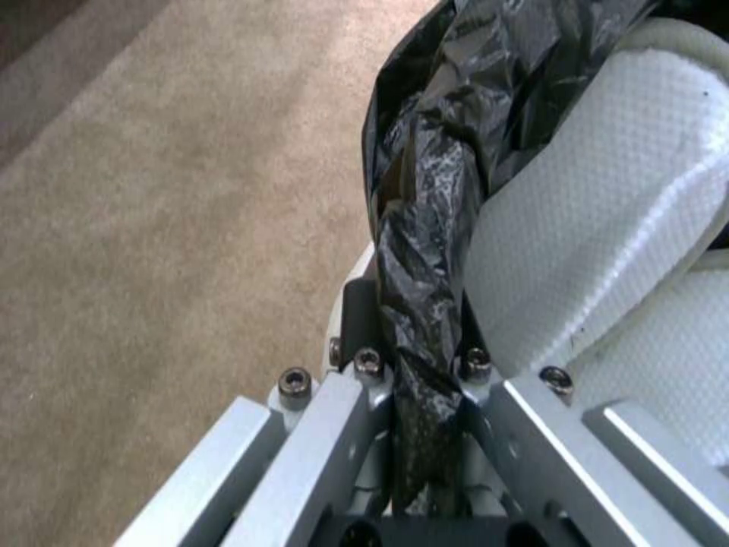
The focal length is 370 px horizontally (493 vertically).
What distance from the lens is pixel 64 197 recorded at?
1.661 ft

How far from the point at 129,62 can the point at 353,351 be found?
732 millimetres

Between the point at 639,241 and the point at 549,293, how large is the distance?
0.111ft

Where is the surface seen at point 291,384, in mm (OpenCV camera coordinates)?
(-19, 22, 96)

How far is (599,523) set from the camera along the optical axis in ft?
0.196

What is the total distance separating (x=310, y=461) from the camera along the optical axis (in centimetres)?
6.9

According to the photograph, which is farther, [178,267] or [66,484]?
[178,267]

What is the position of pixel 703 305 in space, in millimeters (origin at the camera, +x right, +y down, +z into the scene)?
(139, 10, 150)

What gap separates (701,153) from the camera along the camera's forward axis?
0.126 metres

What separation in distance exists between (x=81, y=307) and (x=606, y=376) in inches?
20.91

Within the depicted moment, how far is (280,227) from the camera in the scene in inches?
21.51

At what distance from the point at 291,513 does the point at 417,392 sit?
39 mm

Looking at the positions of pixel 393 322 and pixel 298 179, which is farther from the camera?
pixel 298 179

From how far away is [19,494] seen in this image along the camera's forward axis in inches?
14.26

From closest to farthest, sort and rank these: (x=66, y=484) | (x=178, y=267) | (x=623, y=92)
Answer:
(x=623, y=92) → (x=66, y=484) → (x=178, y=267)

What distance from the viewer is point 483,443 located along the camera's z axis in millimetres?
90

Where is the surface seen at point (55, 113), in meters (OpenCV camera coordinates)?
(-0.473, -0.183, 0.566)

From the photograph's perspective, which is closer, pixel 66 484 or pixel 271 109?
pixel 66 484

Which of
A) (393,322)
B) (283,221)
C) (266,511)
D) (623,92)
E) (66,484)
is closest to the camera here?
(266,511)

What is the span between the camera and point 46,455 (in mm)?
378

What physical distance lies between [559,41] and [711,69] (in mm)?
60

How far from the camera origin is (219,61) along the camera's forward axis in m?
0.683

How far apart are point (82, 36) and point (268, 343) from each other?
564 mm
